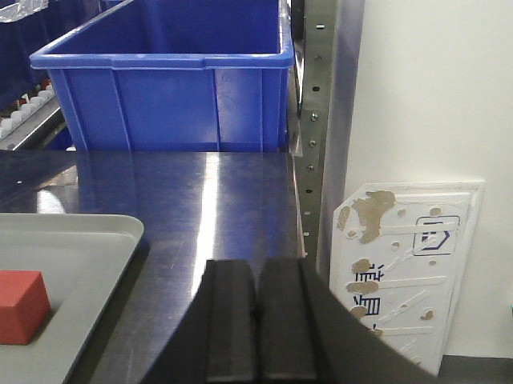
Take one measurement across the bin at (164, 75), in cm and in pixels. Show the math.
Real span ≈ 30.9 cm
Edges: (50, 75), (287, 75)
Span in pixels = 287 − 50 = 237 px
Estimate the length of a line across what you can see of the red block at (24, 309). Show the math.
Real span ≈ 4.7 cm
Edges: (24, 270), (24, 344)
Span in pixels = 344 − 270 = 74 px
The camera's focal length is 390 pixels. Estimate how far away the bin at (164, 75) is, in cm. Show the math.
Depth = focal length × real span ÷ span in pixels = 390 × 30.9 ÷ 237 = 50.8 cm
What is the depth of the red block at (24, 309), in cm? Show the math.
Depth = focal length × real span ÷ span in pixels = 390 × 4.7 ÷ 74 = 24.8 cm
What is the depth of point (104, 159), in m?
0.533
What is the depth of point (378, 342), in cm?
7.8
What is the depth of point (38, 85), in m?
0.856
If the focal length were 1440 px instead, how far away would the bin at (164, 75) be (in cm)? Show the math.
Depth = focal length × real span ÷ span in pixels = 1440 × 30.9 ÷ 237 = 187.7 cm
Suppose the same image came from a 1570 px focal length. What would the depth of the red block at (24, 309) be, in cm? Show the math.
Depth = focal length × real span ÷ span in pixels = 1570 × 4.7 ÷ 74 = 99.7 cm
